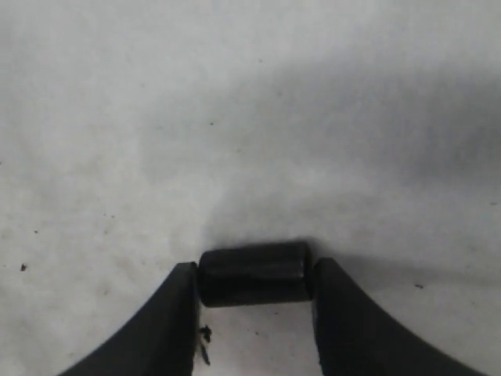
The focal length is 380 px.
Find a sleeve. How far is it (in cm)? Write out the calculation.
Location: (254, 278)
Opposite edges: (252, 245), (256, 304)
Span in pixels = sqrt((256 - 252)**2 + (304 - 245)**2) = 59 px
Actual span ~ 1.7 cm
Depth = focal length * actual span / span in pixels = 380 * 1.7 / 59 = 10.9 cm
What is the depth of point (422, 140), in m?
0.106
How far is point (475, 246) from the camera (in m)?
0.112
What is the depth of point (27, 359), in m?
0.154
